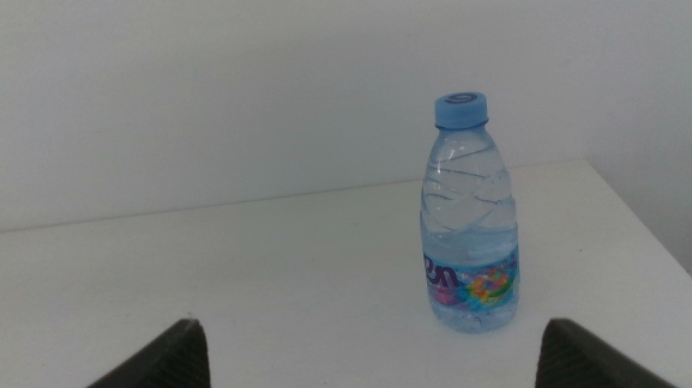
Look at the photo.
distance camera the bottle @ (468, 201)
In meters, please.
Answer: The bottle @ (468, 201) sits about 0.328 meters away.
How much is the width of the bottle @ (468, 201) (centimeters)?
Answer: Roughly 5.9 centimeters.
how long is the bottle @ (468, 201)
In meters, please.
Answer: Best guess, 0.160 meters.
